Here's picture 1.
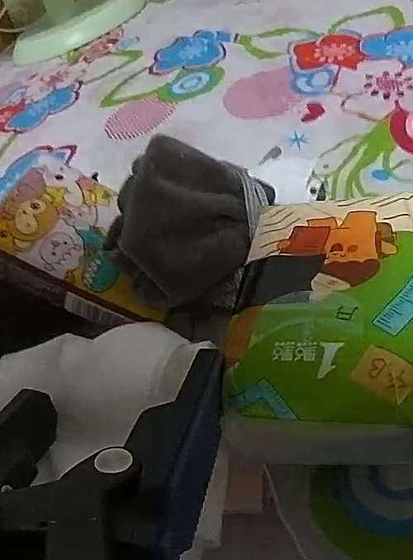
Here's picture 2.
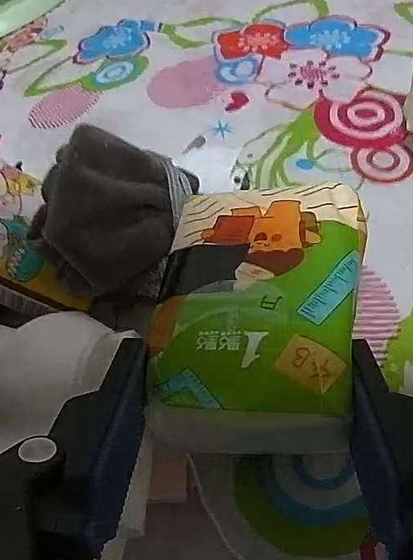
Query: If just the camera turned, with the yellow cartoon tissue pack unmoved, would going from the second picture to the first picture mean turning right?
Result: no
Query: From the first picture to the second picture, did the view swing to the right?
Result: yes
